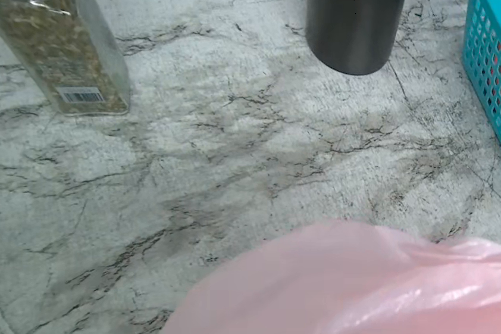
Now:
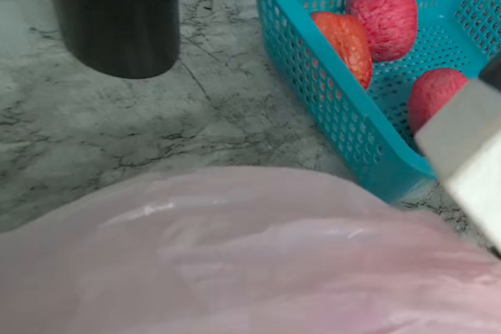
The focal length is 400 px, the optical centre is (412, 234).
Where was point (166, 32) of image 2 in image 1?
[386, 37]
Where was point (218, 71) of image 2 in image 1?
[417, 75]
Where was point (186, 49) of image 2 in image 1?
[395, 51]
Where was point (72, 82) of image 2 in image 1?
[307, 73]
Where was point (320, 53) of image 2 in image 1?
out of view
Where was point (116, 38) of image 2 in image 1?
[348, 40]
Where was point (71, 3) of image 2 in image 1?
[322, 8]
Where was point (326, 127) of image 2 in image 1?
out of view
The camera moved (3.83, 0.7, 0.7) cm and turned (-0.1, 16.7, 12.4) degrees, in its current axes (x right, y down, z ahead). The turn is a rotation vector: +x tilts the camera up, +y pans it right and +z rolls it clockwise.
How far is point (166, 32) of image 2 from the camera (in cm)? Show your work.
Match in image 1: (386, 37)
Lens distortion: small, but non-square pixels can throw off triangulation
Depth: about 30.1 cm
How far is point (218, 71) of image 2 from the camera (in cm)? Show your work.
Match in image 1: (417, 75)
Lens distortion: small, but non-square pixels can throw off triangulation
Depth: about 34.8 cm
